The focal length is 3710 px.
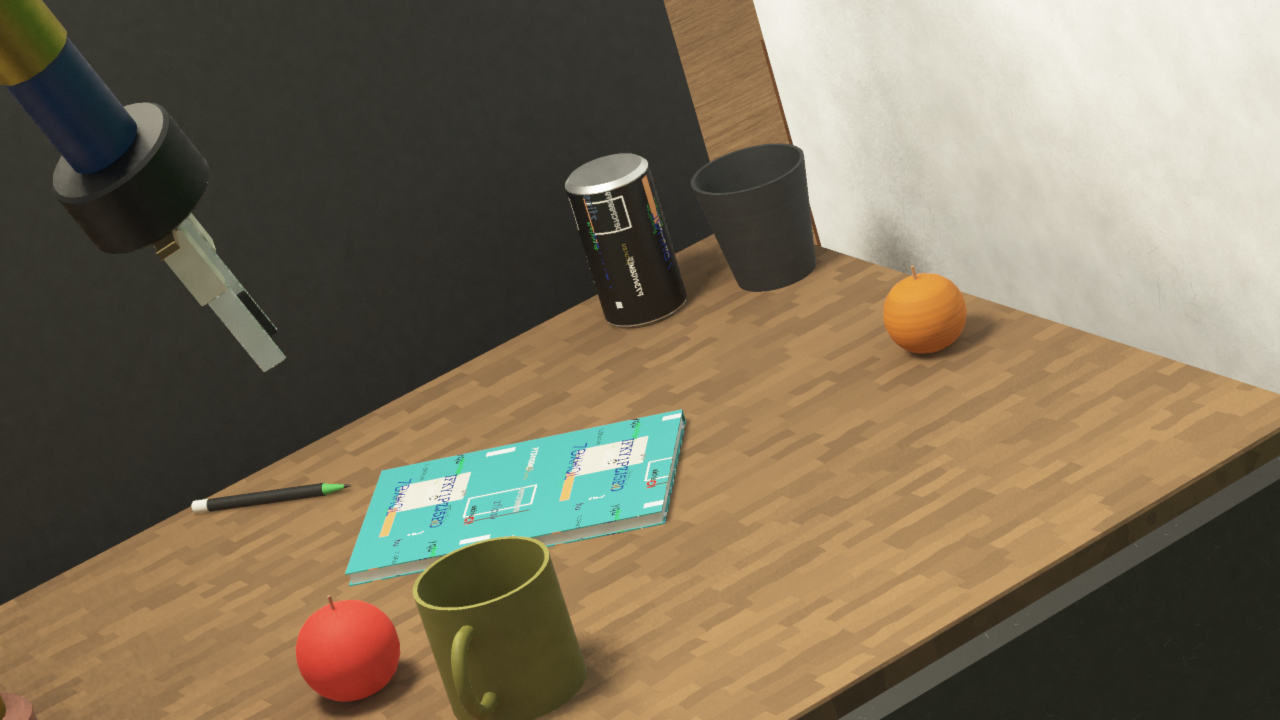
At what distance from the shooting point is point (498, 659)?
91.54 inches

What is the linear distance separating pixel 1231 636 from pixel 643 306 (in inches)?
36.09

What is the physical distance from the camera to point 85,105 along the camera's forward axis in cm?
200.2

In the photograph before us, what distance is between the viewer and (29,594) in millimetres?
2724

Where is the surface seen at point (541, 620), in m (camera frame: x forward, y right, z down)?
(2.330, -0.062, 0.163)

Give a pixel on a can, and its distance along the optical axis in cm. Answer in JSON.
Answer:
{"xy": [626, 240], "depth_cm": 282.4}

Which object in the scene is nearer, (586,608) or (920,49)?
(586,608)

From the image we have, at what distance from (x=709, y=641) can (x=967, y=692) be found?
47.4cm

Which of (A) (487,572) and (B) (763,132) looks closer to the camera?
(A) (487,572)

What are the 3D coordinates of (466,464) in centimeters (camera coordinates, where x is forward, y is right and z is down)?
(269.4, -12.6, 7.6)

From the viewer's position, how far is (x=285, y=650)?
8.291 feet

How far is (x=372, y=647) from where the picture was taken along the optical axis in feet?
7.88

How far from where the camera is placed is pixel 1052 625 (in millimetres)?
1937

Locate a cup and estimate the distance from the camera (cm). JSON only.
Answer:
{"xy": [760, 214], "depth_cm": 281.6}

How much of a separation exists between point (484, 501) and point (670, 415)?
0.15 metres

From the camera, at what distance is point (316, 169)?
2.83 m

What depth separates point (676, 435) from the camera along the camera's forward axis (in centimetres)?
264.0

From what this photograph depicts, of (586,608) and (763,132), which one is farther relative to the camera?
(763,132)

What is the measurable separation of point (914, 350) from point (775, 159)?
0.921 ft
